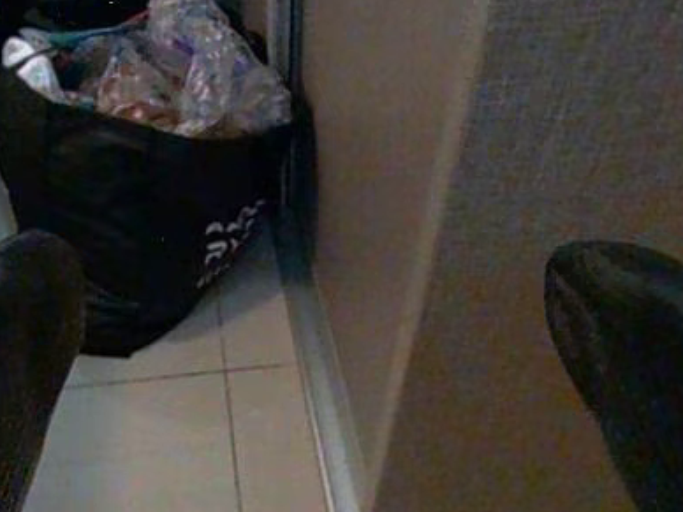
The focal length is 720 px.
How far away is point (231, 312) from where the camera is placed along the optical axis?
0.943m

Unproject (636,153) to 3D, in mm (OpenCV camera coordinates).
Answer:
(92, -33, 233)

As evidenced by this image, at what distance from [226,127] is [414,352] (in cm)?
54.7

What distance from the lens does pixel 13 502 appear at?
0.074m

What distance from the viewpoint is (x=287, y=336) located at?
92.3 centimetres

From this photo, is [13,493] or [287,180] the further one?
[287,180]

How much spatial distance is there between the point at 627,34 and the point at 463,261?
0.297 ft

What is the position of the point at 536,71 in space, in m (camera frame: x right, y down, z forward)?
(0.056, -0.054, 0.209)

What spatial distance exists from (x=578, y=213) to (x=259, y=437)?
64.6cm

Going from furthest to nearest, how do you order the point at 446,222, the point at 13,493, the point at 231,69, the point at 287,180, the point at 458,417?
the point at 287,180, the point at 231,69, the point at 458,417, the point at 446,222, the point at 13,493

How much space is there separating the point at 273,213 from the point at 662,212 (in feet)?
2.726

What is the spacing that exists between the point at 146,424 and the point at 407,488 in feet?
1.788

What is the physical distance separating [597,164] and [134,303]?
0.734m

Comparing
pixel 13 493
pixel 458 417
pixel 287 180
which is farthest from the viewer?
pixel 287 180

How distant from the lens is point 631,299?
87 mm

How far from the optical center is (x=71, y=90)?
890 millimetres

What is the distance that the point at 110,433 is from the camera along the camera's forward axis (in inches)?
32.38

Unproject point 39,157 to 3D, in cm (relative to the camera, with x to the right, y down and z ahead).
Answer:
(-35.3, -11.4, 79.7)

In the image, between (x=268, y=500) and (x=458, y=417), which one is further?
(x=268, y=500)

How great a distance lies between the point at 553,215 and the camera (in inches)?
9.71

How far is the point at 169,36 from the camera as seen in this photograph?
813 mm

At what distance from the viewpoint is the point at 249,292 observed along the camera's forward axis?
0.967 m
